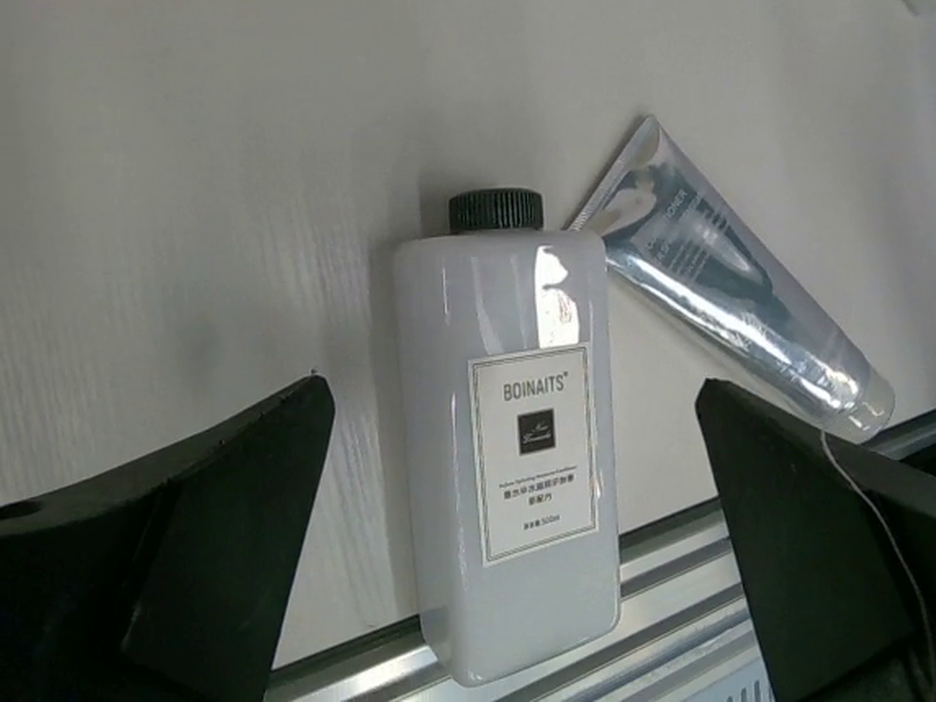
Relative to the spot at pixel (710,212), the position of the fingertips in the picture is lower.
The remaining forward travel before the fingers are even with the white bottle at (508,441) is 3 cm.
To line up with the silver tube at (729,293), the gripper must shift right.
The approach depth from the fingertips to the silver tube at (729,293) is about 12 cm.
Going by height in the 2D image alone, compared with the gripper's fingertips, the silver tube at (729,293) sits higher.
